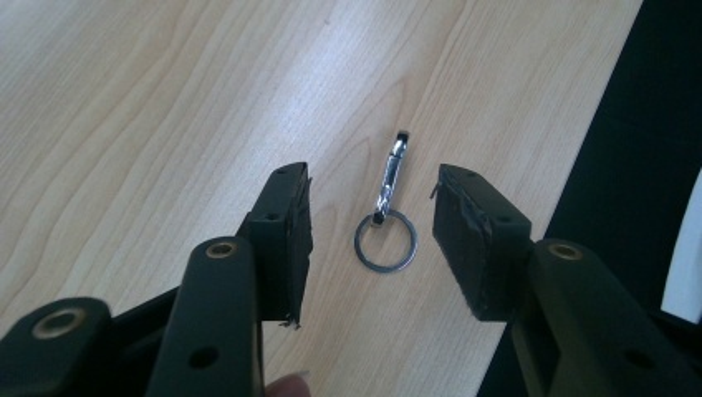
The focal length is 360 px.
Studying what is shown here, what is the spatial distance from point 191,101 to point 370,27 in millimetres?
106

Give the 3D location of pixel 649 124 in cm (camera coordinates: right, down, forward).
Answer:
(16.2, -4.0, 19.3)

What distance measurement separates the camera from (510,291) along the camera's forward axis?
0.080 meters

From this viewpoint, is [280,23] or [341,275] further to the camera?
[280,23]

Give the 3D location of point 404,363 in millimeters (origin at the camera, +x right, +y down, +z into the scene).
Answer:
(25, 76, 166)

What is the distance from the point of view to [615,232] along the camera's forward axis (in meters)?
0.180

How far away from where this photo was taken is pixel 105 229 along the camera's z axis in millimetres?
177

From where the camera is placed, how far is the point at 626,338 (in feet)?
0.175

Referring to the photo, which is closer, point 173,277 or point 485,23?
point 173,277

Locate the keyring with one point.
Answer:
[386, 224]

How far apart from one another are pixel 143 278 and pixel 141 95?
97 mm

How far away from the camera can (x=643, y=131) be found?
19.2cm

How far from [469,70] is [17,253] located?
0.815 feet

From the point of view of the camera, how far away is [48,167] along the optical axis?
0.182 meters

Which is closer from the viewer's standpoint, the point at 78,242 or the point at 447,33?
the point at 78,242

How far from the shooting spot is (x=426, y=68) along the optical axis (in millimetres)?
197

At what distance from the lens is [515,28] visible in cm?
20.3

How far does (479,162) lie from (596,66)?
0.090m
